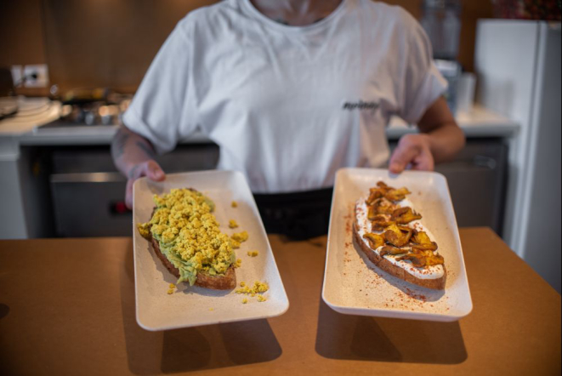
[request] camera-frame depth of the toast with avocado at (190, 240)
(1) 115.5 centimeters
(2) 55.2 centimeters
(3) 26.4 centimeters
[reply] 1
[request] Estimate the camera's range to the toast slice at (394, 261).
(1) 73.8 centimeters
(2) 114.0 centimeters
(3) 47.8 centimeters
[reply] 2
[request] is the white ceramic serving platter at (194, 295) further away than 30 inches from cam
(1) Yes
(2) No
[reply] 1
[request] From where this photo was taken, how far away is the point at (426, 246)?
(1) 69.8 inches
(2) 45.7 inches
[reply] 2
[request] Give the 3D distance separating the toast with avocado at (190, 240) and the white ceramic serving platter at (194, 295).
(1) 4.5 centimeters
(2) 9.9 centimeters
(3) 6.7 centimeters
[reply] 2
